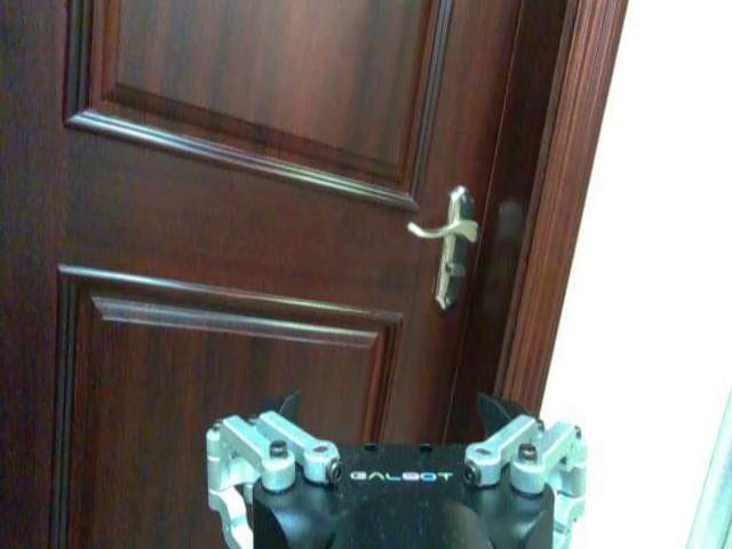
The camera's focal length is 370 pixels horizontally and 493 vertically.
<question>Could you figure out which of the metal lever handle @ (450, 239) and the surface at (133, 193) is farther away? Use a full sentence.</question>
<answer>Of the metal lever handle @ (450, 239) and the surface at (133, 193), the camera is farther from the metal lever handle @ (450, 239).</answer>
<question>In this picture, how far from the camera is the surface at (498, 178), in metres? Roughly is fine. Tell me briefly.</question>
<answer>The surface at (498, 178) sits 0.59 m from the camera.</answer>
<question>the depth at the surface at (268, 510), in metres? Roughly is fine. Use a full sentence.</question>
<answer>Measured from the camera, the surface at (268, 510) is 0.12 m away.</answer>
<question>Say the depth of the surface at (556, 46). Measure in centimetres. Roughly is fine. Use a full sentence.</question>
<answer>Relative to the camera, the surface at (556, 46) sits at a depth of 51 cm.</answer>
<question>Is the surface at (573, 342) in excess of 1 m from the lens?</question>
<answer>no</answer>
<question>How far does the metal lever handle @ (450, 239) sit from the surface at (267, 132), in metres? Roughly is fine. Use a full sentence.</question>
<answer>The segment joining the surface at (267, 132) and the metal lever handle @ (450, 239) has a length of 0.30 m.</answer>
